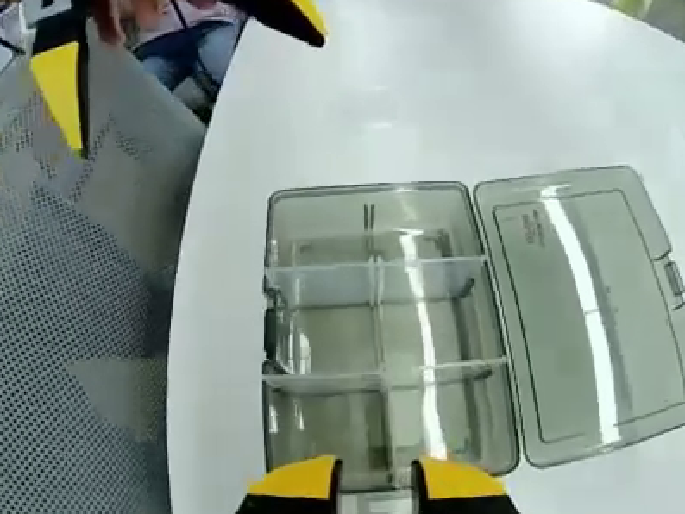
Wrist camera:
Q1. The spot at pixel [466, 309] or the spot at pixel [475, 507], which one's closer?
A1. The spot at pixel [475, 507].

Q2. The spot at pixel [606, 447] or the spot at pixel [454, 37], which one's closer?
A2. The spot at pixel [606, 447].

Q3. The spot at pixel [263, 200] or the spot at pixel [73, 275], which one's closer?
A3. The spot at pixel [73, 275].

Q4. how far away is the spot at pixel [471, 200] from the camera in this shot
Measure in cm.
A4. Roughly 20.0 centimeters.

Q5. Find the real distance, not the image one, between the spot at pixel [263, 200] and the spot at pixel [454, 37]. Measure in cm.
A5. Roughly 32.9 centimeters.

